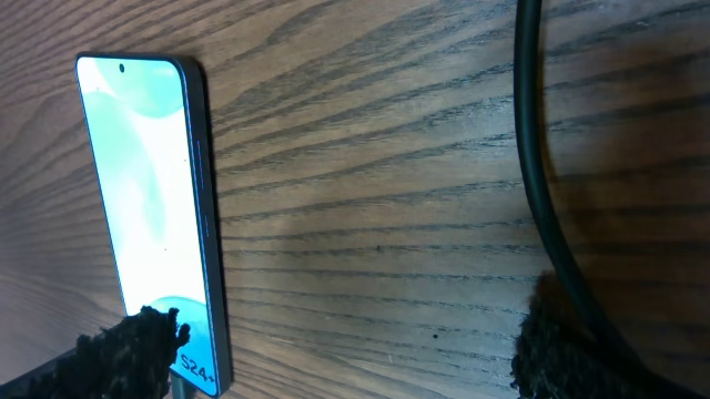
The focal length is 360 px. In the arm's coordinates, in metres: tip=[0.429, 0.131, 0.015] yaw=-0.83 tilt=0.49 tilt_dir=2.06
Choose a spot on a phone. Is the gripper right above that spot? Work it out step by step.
Phone: at (141, 92)
Going straight down, the gripper lands at: (387, 283)
Error right in the picture ≈ -0.102 m
Error up in the picture ≈ 0.058 m
Picture right, in the arm's axes = (cos(yaw), sin(yaw)) = (cos(-0.83), sin(-0.83)) = (0.675, -0.738)
Picture up, in the arm's axes = (-sin(yaw), cos(yaw)) = (0.738, 0.675)
Move = error right * picture right + error up * picture up = -0.102 * (0.675, -0.738) + 0.058 * (0.738, 0.675) = (-0.026, 0.114) m
Goal = tip + move = (0.429, 0.131) + (-0.026, 0.114) = (0.403, 0.245) m
Distance to move = sqrt((-0.026)^2 + 0.114^2) = 0.117 m
Lined up (within 0.02 m)? 0.117 >= 0.02, so no
